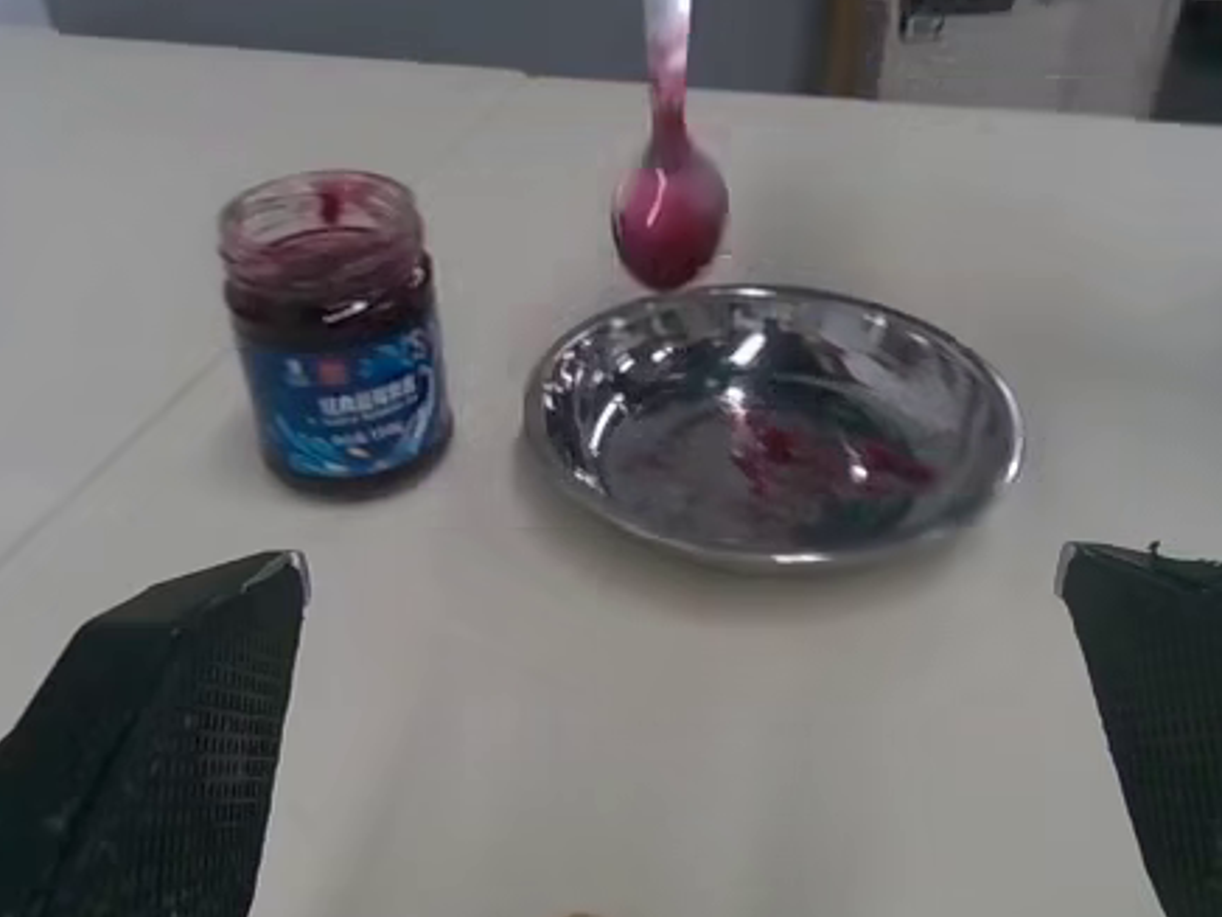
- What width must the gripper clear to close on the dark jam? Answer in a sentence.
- It measures about 0.053 m.
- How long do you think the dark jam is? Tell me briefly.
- Roughly 0.089 m.
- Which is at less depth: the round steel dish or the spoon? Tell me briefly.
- The spoon.
